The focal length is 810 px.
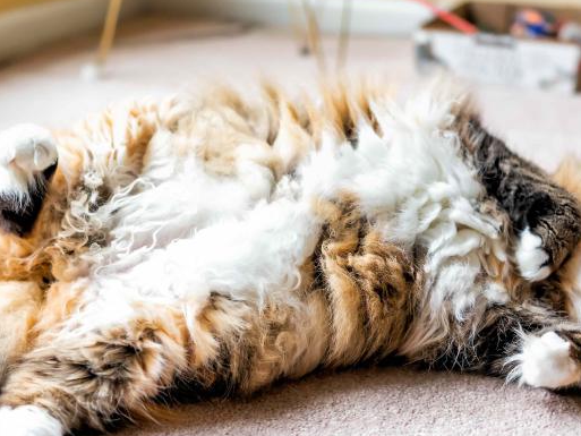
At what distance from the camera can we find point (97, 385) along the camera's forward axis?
3.86 ft

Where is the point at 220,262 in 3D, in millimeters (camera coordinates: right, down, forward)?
(-112, 70, 1279)

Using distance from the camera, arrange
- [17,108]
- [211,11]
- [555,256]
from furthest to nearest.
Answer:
[211,11] → [17,108] → [555,256]

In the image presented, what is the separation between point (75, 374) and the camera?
117 cm

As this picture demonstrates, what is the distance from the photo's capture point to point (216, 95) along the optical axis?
155cm

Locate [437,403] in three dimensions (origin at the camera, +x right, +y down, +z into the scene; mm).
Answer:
(236, 298, 1298)

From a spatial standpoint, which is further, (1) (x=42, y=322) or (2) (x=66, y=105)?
(2) (x=66, y=105)

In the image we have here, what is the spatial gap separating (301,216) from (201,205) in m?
0.17

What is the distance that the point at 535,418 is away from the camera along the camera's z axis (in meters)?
1.26

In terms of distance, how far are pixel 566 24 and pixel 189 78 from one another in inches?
56.1

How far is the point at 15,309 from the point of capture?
1.26 meters

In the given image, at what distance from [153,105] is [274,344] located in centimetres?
51

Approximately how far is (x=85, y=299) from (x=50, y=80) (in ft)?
5.94

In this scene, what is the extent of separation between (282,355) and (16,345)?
16.2 inches

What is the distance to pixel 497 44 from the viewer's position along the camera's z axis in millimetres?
2896

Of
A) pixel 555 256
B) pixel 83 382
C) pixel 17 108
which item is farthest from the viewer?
pixel 17 108

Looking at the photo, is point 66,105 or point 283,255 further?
point 66,105

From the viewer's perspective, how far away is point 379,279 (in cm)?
132

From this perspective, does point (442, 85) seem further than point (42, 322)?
Yes

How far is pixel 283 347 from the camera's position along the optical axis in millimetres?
1275

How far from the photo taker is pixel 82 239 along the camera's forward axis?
4.34ft

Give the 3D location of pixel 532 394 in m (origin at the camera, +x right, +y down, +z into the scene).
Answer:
(0.39, 0.29, 1.32)

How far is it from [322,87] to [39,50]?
2.12 meters
